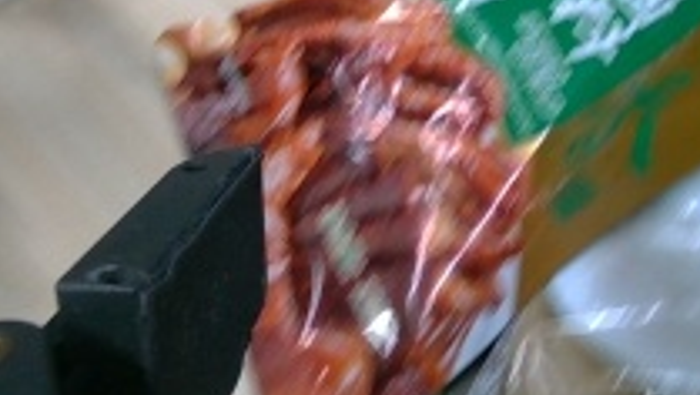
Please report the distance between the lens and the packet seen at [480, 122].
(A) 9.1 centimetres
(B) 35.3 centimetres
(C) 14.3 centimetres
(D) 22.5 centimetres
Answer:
D
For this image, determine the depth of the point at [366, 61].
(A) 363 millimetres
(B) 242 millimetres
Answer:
B
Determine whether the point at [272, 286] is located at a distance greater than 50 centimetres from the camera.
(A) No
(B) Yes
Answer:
A
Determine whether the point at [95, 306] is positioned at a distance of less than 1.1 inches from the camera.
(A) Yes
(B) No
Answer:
B
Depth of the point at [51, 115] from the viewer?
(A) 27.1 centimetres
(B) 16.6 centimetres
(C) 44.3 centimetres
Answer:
A
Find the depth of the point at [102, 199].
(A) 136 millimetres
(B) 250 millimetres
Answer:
B
